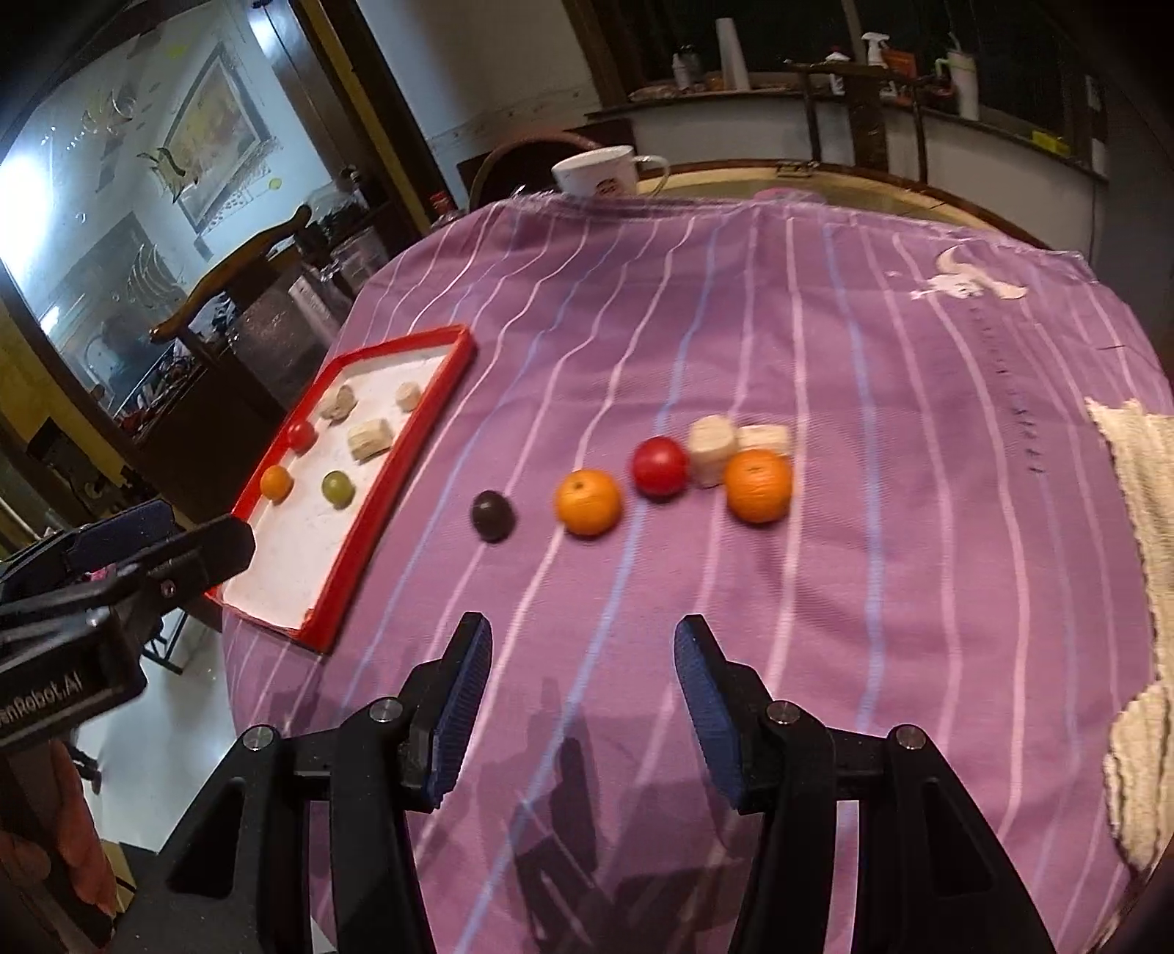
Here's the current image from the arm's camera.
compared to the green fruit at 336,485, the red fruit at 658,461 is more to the right in this shot.
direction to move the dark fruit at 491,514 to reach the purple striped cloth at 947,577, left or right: right
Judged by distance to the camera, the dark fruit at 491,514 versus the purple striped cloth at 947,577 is farther.
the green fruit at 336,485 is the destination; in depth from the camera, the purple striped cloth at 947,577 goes farther
